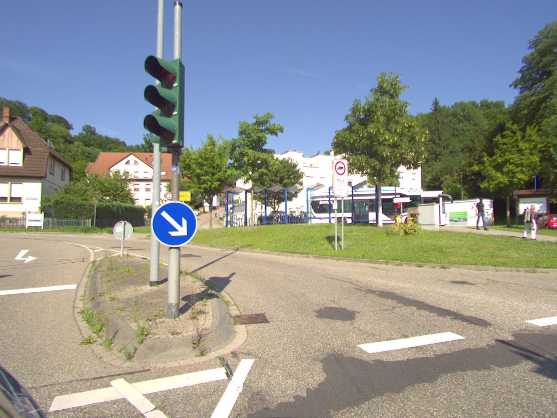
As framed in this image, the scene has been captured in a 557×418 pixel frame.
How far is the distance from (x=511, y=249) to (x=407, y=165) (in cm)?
718

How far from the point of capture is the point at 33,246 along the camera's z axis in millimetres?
18128

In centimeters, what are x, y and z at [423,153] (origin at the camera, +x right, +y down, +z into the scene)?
(750, -279, 1780)

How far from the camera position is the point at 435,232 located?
18445mm

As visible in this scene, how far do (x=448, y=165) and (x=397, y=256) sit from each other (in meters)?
63.9

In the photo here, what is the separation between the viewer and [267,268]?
11.0m

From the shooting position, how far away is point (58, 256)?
549 inches

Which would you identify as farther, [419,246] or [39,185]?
[39,185]

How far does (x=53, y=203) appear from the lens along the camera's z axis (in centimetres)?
3189

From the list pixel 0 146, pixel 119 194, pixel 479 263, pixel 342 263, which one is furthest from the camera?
pixel 119 194

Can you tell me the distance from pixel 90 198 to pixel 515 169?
119 feet

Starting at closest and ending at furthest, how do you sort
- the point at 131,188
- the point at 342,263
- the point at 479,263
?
the point at 479,263, the point at 342,263, the point at 131,188

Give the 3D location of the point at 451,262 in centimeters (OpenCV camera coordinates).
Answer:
(557, 165, 1109)

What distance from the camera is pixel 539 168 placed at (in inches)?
887

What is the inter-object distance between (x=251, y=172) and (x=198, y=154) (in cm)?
462

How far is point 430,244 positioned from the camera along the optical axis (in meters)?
14.0

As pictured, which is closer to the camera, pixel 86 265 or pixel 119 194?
pixel 86 265

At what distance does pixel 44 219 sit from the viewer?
34656mm

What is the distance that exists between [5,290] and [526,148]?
91.3ft

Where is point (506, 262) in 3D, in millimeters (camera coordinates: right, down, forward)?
(6976, 1587, 10540)

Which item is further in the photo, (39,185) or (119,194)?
(119,194)

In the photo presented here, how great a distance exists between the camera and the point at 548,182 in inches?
1512

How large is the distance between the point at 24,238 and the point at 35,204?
1150cm
